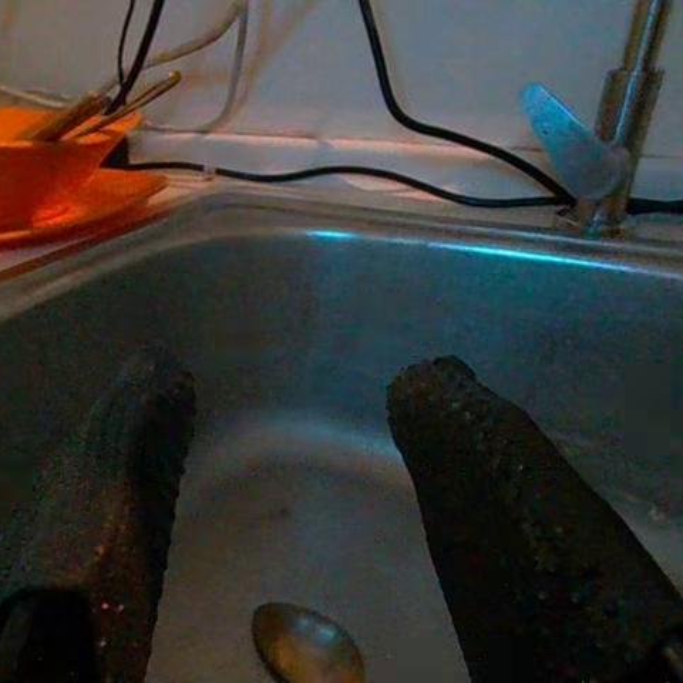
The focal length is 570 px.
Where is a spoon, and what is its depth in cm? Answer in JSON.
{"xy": [305, 645], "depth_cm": 29.8}
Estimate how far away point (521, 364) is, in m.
0.337
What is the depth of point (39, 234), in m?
0.335
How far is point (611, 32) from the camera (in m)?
0.327
